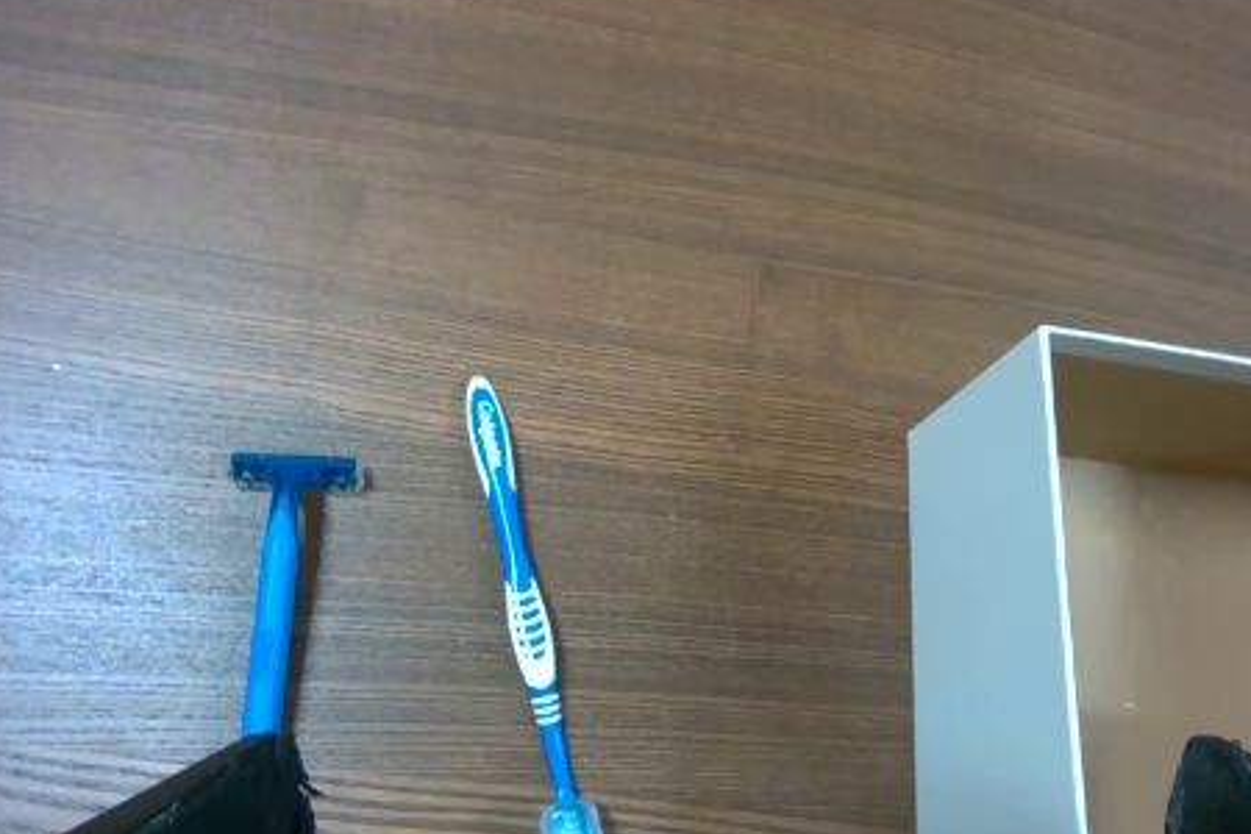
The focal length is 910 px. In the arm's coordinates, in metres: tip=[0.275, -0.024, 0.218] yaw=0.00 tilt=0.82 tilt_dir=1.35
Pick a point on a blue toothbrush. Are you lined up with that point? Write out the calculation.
Blue toothbrush: pixel (568, 818)
Where the gripper would land if it went straight down: (576, 778)
Offset right in the picture ≈ -0.003 m
Offset up in the picture ≈ -0.012 m
Picture right, in the arm's axes = (cos(yaw), sin(yaw)) = (cos(0.00), sin(0.00)) = (1.000, 0.000)
Picture up, in the arm's axes = (-sin(yaw), cos(yaw)) = (0.000, 1.000)
Move = offset right * picture right + offset up * picture up = -0.003 * (1.000, 0.000) + (-0.012) * (0.000, 1.000) = (-0.003, -0.012) m
Target = tip + move = (0.275, -0.024) + (-0.003, -0.012) = (0.272, -0.036) m
Distance to move = sqrt((-0.003)^2 + (-0.012)^2) = 0.012 m
Lined up (within 0.02 m)? 0.012 < 0.02, so yes
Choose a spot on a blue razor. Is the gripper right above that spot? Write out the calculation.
Blue razor: pixel (284, 473)
Where the gripper would land if it went straight down: (576, 778)
Offset right in the picture ≈ -0.105 m
Offset up in the picture ≈ 0.096 m
Picture right, in the arm's axes = (cos(yaw), sin(yaw)) = (cos(0.00), sin(0.00)) = (1.000, 0.000)
Picture up, in the arm's axes = (-sin(yaw), cos(yaw)) = (0.000, 1.000)
Move = offset right * picture right + offset up * picture up = -0.105 * (1.000, 0.000) + 0.096 * (0.000, 1.000) = (-0.105, 0.096) m
Target = tip + move = (0.275, -0.024) + (-0.105, 0.096) = (0.170, 0.072) m
Distance to move = sqrt((-0.105)^2 + 0.096^2) = 0.142 m
Lined up (within 0.02 m)? 0.142 >= 0.02, so no
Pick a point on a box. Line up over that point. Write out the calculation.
Box: pixel (1219, 560)
Where the gripper would land if it went straight down: (576, 778)
Offset right in the picture ≈ 0.276 m
Offset up in the picture ≈ 0.094 m
Picture right, in the arm's axes = (cos(yaw), sin(yaw)) = (cos(0.00), sin(0.00)) = (1.000, 0.000)
Picture up, in the arm's axes = (-sin(yaw), cos(yaw)) = (0.000, 1.000)
Move = offset right * picture right + offset up * picture up = 0.276 * (1.000, 0.000) + 0.094 * (0.000, 1.000) = (0.276, 0.094) m
Target = tip + move = (0.275, -0.024) + (0.276, 0.094) = (0.551, 0.070) m
Distance to move = sqrt(0.276^2 + 0.094^2) = 0.292 m
Lined up already (within 0.02 m)? 0.292 >= 0.02, so no
